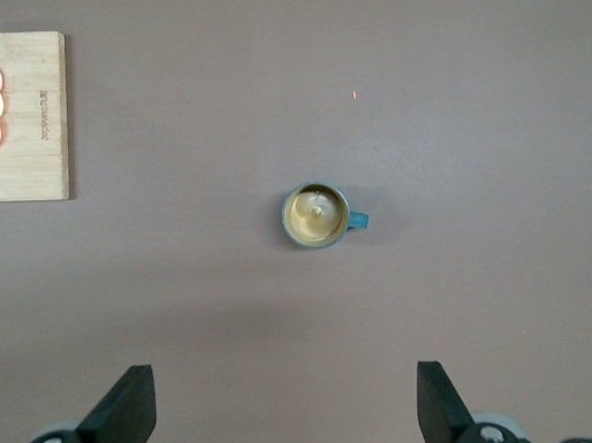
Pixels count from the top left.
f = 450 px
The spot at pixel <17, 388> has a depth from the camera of 67.8cm.
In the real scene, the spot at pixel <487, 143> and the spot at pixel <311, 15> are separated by 30.4cm, point to point.
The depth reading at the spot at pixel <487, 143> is 60.7cm.
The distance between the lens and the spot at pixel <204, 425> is 66.2cm.
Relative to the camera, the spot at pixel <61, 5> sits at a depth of 63.6cm.
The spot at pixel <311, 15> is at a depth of 61.2cm.
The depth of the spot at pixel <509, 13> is 59.3cm.
